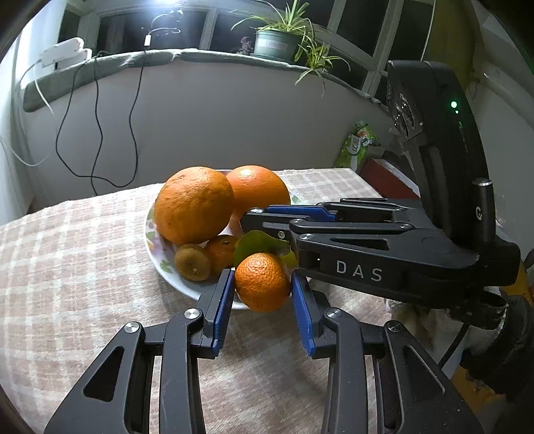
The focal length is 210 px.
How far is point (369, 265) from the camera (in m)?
0.07
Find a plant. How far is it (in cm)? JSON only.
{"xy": [319, 62], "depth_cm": 37.7}
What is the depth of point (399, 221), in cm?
8.9
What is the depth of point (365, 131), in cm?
72.4
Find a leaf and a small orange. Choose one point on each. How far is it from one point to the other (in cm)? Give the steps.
Leaf: at (254, 241), depth ≈ 13.2 cm
Small orange: at (262, 282), depth ≈ 10.8 cm
Difference in the image plane ≈ 2.1 cm
Depth difference = 13.2 − 10.8 = 2.4 cm
Straight-line distance = √(difference in the image plane² + depth difference²) = √(2.1² + 2.4²) = 3.2 cm
